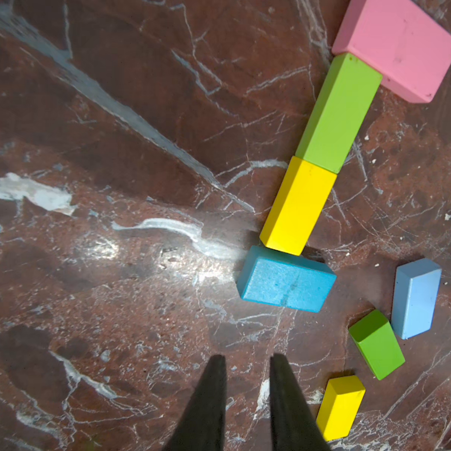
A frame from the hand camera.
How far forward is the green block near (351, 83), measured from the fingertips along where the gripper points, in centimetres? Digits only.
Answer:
7.9
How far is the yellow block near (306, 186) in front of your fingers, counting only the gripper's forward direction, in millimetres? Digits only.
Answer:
71
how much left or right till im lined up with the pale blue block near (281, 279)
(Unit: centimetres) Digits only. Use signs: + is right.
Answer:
+2.0
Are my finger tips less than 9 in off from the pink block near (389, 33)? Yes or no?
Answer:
yes
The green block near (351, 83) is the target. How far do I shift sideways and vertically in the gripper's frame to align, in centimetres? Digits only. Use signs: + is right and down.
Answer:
[+5.1, -9.0]
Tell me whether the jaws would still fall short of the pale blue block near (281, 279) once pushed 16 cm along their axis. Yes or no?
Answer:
no
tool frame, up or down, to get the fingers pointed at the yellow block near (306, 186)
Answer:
up
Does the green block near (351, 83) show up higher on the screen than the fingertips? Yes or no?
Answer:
yes
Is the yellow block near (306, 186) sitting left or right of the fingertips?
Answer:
right
